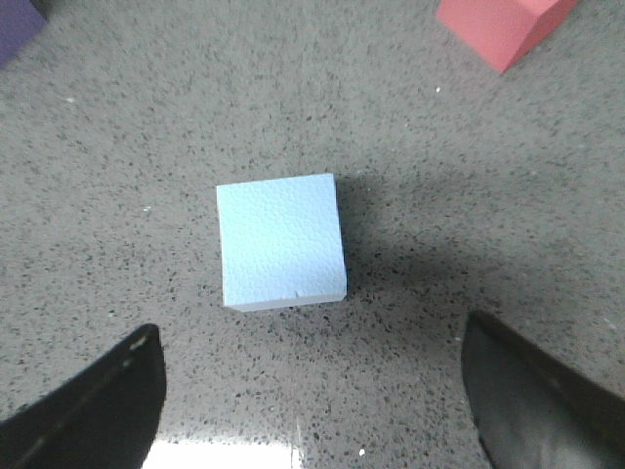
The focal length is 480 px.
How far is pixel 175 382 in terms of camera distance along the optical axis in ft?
0.911

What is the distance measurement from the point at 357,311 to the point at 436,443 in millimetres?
82

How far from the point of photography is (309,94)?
0.319 metres

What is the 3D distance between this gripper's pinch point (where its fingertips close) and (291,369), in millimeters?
171

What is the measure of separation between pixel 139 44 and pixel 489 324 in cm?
31.0

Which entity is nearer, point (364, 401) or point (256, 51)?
point (364, 401)

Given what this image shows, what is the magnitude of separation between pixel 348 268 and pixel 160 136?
14.8 centimetres

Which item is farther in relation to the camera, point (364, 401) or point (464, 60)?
point (464, 60)

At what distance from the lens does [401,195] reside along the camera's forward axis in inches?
11.86

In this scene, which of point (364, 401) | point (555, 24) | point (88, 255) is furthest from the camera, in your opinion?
point (555, 24)

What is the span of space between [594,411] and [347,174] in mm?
241

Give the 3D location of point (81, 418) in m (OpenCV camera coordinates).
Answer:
(-0.036, 0.031, 0.077)

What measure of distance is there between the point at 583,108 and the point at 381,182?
14.0cm

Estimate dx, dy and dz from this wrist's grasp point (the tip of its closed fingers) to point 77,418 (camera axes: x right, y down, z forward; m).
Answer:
(-0.039, -0.001, -0.040)

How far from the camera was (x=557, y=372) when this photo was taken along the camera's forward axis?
0.279 feet

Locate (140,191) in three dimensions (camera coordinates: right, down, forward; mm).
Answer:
(-107, -20, 306)

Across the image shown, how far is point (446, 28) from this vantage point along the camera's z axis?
329 millimetres

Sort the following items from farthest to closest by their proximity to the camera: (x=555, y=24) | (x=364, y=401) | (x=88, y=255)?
(x=555, y=24), (x=88, y=255), (x=364, y=401)

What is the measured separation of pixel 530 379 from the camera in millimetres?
85

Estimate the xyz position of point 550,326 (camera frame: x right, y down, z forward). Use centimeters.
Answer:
(13.9, 6.0, 28.1)

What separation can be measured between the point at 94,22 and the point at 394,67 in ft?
0.685

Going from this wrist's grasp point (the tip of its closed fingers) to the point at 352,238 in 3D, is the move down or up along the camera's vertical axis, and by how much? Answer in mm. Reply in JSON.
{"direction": "up", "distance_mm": 22}

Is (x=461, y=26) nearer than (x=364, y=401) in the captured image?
No

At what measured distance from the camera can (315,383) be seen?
276 mm

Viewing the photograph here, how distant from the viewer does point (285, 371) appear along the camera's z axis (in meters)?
0.278

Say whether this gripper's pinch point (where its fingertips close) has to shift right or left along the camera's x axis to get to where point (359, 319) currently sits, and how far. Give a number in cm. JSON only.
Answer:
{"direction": "right", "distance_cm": 2.7}

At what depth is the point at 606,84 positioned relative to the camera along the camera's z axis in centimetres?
31.7
